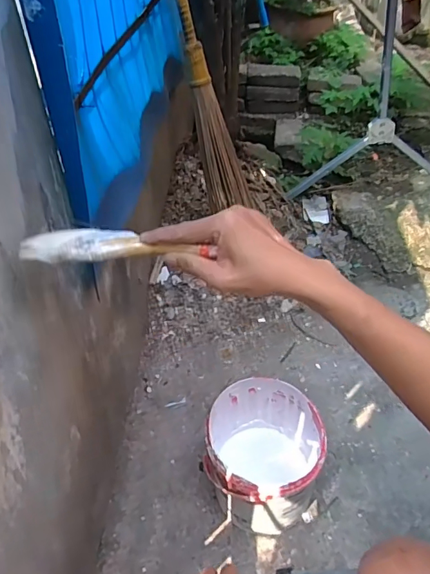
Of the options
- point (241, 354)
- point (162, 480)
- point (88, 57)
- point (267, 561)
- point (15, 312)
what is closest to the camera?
point (15, 312)

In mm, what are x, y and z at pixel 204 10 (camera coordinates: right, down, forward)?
(-27, -682, 1050)

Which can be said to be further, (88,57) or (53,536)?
(88,57)

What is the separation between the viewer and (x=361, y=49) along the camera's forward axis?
1873 millimetres

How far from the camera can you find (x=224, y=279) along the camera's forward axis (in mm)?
369

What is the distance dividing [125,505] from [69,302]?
419 mm

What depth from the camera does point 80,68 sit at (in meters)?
0.599

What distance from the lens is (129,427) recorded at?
0.901 metres

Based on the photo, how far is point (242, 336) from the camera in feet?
3.416

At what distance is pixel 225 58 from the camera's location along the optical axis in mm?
1214

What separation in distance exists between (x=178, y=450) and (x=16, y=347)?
50.5cm

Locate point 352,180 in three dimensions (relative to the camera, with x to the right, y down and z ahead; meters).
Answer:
(0.476, -0.368, 1.486)

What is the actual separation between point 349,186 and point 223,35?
0.634 meters

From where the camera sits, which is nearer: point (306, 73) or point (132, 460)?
point (132, 460)

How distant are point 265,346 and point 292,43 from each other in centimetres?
149.3

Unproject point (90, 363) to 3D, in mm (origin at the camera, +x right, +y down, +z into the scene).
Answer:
(-184, 112, 675)

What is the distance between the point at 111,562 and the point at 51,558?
8.88 inches

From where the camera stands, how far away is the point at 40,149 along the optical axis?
0.477 meters

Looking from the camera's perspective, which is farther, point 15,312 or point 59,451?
point 59,451

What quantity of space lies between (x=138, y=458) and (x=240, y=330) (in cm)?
35.3

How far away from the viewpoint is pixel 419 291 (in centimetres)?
113.9

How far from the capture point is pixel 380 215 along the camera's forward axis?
1297 mm

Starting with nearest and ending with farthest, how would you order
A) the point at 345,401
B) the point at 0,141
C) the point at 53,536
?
the point at 0,141 < the point at 53,536 < the point at 345,401
